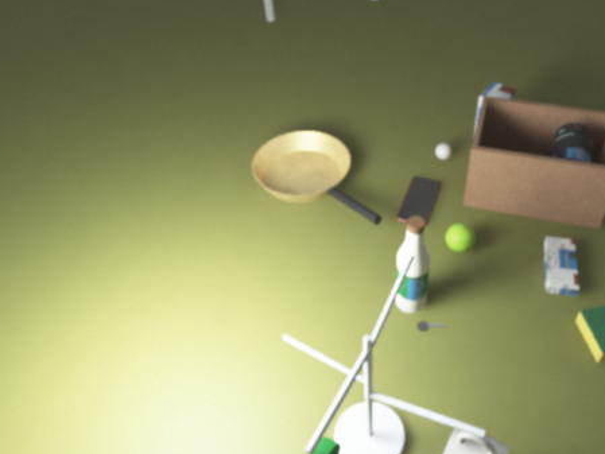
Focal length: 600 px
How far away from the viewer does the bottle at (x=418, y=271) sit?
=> Approximately 1.10 m.
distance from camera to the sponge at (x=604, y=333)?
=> Approximately 1.08 m.
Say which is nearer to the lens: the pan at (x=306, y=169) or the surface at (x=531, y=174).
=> The surface at (x=531, y=174).
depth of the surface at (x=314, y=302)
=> Approximately 1.23 m.
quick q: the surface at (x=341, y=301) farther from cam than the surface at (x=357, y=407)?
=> Yes.
